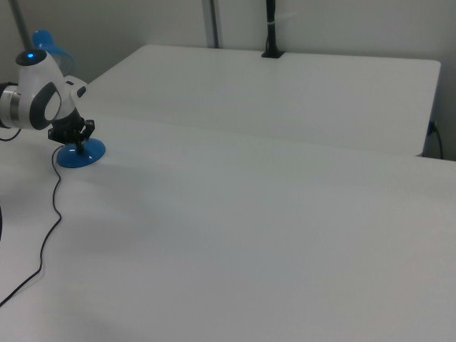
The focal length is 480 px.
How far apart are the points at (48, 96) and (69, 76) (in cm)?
18.7
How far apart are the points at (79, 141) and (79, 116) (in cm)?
9.6
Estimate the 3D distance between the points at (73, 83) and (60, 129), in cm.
12.4
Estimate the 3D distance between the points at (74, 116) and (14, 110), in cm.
20.0
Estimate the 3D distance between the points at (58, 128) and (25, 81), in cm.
20.7
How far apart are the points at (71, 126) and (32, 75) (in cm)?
21.1
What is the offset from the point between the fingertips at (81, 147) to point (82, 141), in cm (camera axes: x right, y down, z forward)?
1.2, -1.5, -2.9
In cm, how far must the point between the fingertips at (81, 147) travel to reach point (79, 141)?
4.7
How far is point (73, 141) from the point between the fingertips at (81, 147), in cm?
4.9
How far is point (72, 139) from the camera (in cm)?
131.4
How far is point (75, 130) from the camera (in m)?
1.27
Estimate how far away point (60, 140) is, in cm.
130.5
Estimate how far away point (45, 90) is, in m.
1.07
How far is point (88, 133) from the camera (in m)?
1.31
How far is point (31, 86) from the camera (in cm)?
104.9
